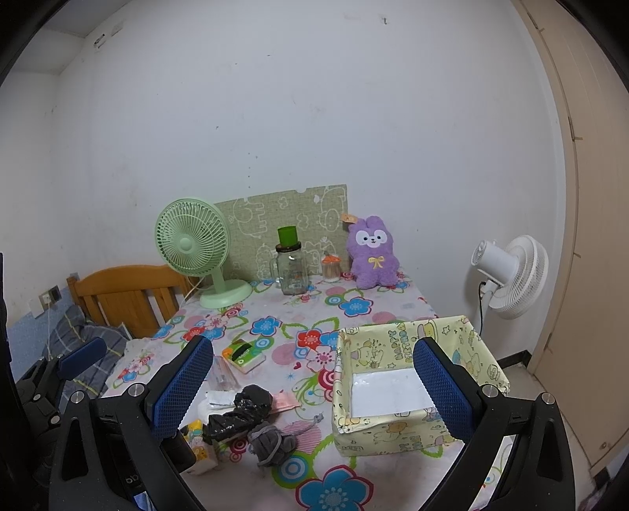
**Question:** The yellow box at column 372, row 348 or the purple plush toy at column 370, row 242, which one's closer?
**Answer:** The yellow box

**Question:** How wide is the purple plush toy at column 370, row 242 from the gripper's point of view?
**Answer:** 12.2 centimeters

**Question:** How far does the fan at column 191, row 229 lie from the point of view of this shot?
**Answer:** 53.8 centimeters

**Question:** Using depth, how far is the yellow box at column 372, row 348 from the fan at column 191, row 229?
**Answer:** 48.6 centimeters

